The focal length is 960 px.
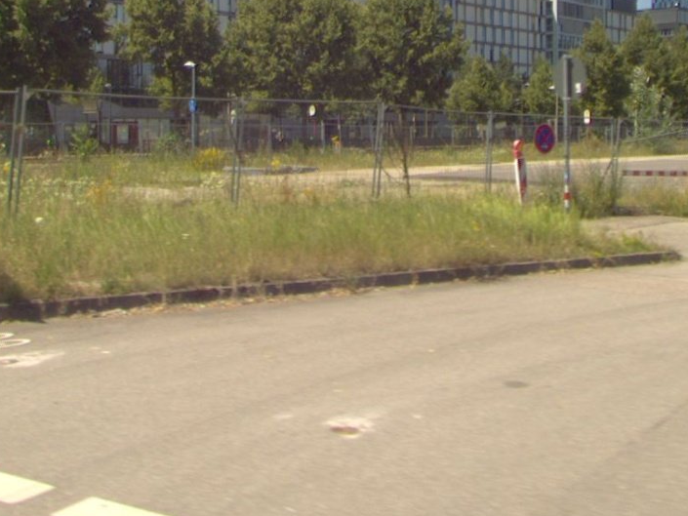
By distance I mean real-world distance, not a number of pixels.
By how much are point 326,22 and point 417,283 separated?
4575 centimetres

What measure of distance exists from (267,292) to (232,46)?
162 ft

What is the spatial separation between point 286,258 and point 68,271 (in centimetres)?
241

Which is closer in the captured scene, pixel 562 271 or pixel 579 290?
pixel 579 290

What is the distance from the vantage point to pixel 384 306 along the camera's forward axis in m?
9.38

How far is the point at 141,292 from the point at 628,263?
23.1 feet

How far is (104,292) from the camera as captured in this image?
29.5 ft

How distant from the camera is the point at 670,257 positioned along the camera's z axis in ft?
46.2

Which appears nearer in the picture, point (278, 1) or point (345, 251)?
point (345, 251)

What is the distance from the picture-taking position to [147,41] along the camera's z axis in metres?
48.2

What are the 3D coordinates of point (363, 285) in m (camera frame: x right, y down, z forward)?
(0.20, 0.27, 10.65)

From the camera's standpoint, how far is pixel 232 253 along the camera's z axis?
1012 cm

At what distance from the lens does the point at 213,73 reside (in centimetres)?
5304

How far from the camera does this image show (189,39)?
49.0 m

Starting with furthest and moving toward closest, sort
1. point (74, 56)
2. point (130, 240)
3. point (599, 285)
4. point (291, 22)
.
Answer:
point (291, 22)
point (74, 56)
point (599, 285)
point (130, 240)

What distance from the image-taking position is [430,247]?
1121 centimetres

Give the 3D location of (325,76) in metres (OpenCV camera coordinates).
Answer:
(-1.11, -10.11, 54.99)

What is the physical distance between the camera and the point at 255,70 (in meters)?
54.6

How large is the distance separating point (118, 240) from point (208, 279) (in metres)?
0.98

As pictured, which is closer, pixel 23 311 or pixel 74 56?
pixel 23 311

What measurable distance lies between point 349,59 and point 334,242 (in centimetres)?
4584

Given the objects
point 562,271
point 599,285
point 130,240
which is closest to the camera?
point 130,240

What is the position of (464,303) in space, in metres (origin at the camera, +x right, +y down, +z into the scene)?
(1.16, 0.42, 9.65)
